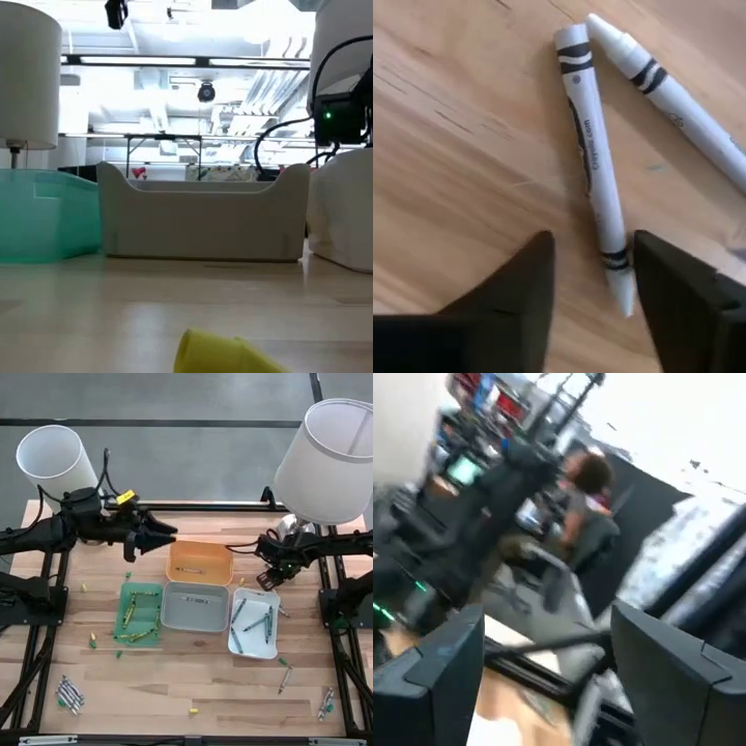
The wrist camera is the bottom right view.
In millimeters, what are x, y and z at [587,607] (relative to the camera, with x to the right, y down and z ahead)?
(303, 554, 3926)

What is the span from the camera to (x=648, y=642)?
84mm

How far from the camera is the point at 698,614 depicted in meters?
2.258

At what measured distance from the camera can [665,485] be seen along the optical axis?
376.9 cm

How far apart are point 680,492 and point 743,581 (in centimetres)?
162.2

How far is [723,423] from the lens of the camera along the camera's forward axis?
3.718 metres

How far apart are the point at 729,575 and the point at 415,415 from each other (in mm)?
2231

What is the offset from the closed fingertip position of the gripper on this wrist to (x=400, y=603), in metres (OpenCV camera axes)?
(-0.205, 0.038, 0.308)

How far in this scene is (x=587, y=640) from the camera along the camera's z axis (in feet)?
2.292

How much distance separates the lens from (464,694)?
0.076 m

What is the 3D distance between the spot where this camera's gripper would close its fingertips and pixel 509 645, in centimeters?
61.6

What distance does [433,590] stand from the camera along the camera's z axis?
61.9 cm

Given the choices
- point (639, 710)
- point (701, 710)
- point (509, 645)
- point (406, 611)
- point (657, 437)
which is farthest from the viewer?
point (657, 437)

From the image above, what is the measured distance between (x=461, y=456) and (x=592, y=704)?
61.08 inches

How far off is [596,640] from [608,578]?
315.5cm

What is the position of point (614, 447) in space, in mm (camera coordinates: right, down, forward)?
(748, -1550, 4747)

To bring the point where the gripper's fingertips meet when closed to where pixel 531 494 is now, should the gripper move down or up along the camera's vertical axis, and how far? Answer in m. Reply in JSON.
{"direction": "up", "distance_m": 0.125}

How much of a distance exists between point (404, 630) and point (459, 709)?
0.606 m

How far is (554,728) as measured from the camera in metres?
0.674

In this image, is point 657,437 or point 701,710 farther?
point 657,437

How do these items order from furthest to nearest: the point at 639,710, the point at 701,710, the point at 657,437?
the point at 657,437 > the point at 639,710 > the point at 701,710

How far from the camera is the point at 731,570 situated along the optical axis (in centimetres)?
223.8

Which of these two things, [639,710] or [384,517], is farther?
[384,517]

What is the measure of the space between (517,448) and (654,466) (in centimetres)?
414.4

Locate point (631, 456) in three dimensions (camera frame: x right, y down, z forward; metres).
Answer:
(0.935, -1.364, 4.580)

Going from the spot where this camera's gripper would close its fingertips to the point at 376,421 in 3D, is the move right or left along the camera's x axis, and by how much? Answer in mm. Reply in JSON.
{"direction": "left", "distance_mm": 195}

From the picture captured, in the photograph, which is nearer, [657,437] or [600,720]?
[600,720]
